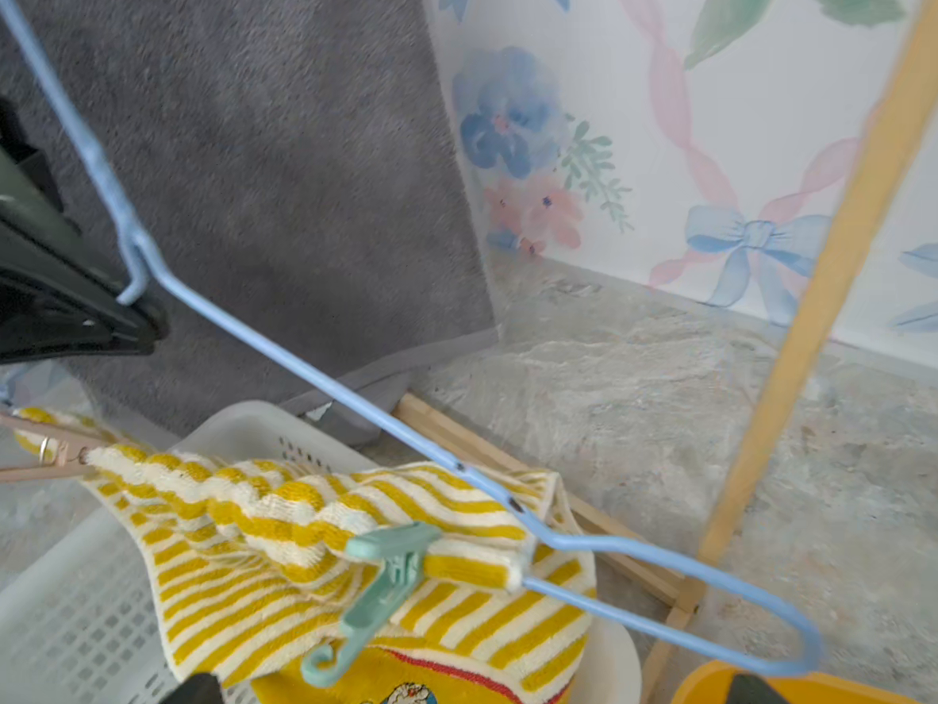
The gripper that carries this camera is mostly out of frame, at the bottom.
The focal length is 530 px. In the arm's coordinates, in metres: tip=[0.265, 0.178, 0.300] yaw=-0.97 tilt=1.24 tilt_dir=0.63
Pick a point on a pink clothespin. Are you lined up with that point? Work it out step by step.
Pink clothespin: pixel (71, 440)
Going straight down, the gripper lands: below the image
Error right in the image: about -0.211 m
Error up in the image: about 0.138 m
Image right, in the arm's axes = (cos(yaw), sin(yaw)) = (cos(-0.97), sin(-0.97)) = (0.565, -0.825)
Image up, in the arm's axes = (-sin(yaw), cos(yaw)) = (0.825, 0.565)
Move = error right * image right + error up * image up = -0.211 * (0.565, -0.825) + 0.138 * (0.825, 0.565) = (-0.005, 0.252) m
New position = tip + move = (0.265, 0.178) + (-0.005, 0.252) = (0.260, 0.430) m
Length of the move = sqrt((-0.005)^2 + 0.252^2) = 0.252 m
Lined up (within 0.02 m)? 0.252 >= 0.02, so no
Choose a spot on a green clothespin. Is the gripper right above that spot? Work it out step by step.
Green clothespin: pixel (382, 591)
Going straight down, the gripper lands: below the image
Error right in the image: about -0.044 m
Error up in the image: about 0.057 m
Image right, in the arm's axes = (cos(yaw), sin(yaw)) = (cos(-0.97), sin(-0.97)) = (0.565, -0.825)
Image up, in the arm's axes = (-sin(yaw), cos(yaw)) = (0.825, 0.565)
Move = error right * image right + error up * image up = -0.044 * (0.565, -0.825) + 0.057 * (0.825, 0.565) = (0.022, 0.069) m
New position = tip + move = (0.265, 0.178) + (0.022, 0.069) = (0.287, 0.247) m
Length of the move = sqrt(0.022^2 + 0.069^2) = 0.072 m
Lined up (within 0.02 m)? 0.072 >= 0.02, so no
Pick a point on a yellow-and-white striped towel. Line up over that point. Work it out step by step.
Yellow-and-white striped towel: pixel (265, 582)
Going straight down, the gripper lands: below the image
Error right in the image: about -0.101 m
Error up in the image: about 0.074 m
Image right, in the arm's axes = (cos(yaw), sin(yaw)) = (cos(-0.97), sin(-0.97)) = (0.565, -0.825)
Image up, in the arm's axes = (-sin(yaw), cos(yaw)) = (0.825, 0.565)
Move = error right * image right + error up * image up = -0.101 * (0.565, -0.825) + 0.074 * (0.825, 0.565) = (0.004, 0.125) m
New position = tip + move = (0.265, 0.178) + (0.004, 0.125) = (0.269, 0.303) m
Length of the move = sqrt(0.004^2 + 0.125^2) = 0.125 m
Lined up to begin with (within 0.02 m)? 0.125 >= 0.02, so no
